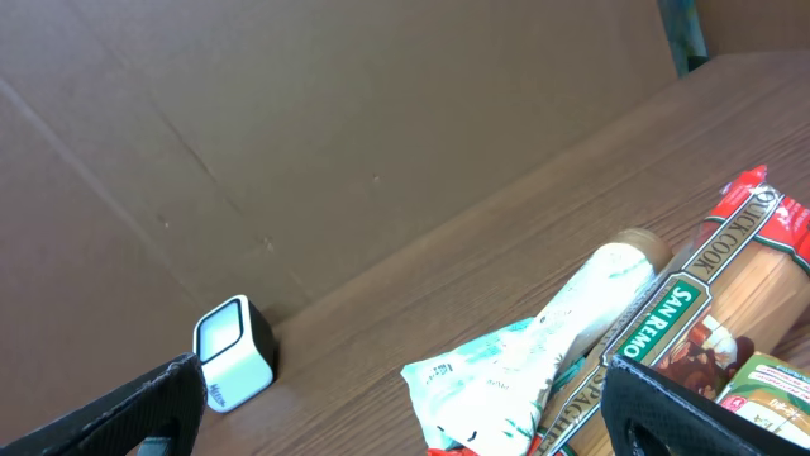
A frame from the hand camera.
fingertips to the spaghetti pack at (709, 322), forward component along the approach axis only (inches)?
4.5 in

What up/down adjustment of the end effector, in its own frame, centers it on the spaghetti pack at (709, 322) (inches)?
Down by 2.8 in

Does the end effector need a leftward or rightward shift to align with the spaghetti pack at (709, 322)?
Right

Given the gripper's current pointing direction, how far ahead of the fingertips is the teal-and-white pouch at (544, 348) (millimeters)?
130 mm

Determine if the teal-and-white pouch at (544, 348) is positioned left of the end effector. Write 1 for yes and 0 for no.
0

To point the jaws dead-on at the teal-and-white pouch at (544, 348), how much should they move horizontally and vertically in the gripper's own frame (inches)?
Right by 3.5 in; down by 4.1 in

